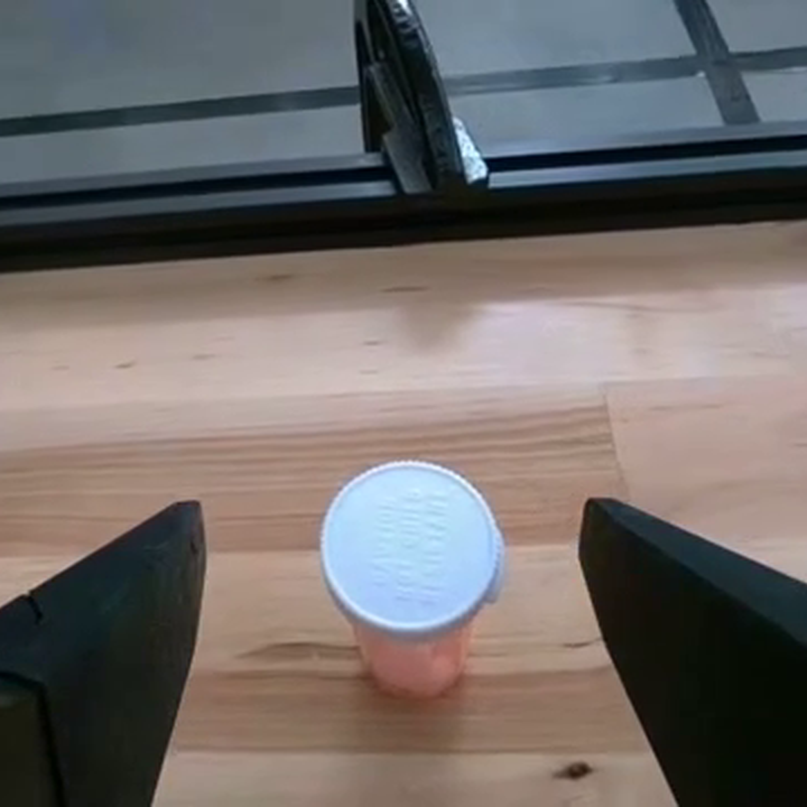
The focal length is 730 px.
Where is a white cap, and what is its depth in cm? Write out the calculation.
Location: (413, 545)
Edge pixels: (321, 550), (503, 550)
Apparent size = 503 − 321 = 182 px
Physical size ≈ 2.6 cm
Distance = focal length × physical size ÷ apparent size = 730 × 2.6 ÷ 182 = 10.4 cm
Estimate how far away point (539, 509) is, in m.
0.17
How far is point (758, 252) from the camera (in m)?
0.21
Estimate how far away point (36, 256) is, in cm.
23.1
